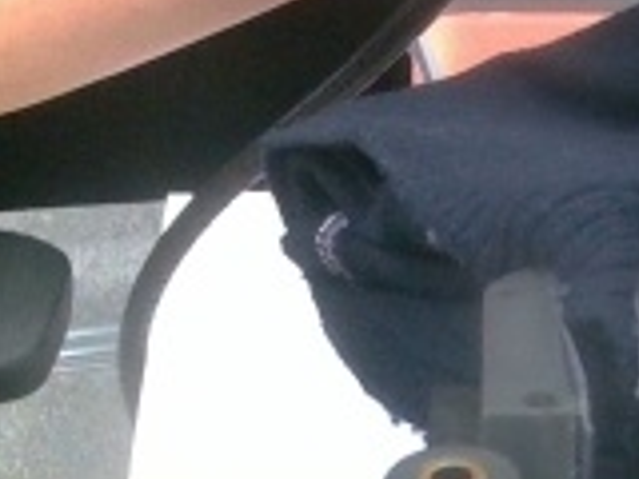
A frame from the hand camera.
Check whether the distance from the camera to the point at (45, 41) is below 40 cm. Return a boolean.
true
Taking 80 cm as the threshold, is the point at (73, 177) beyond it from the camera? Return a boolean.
true
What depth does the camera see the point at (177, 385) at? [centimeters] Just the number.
36.4
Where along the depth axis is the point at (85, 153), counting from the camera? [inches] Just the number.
57.1
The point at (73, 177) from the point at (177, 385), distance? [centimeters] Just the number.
116.4
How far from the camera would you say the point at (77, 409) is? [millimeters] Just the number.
1315
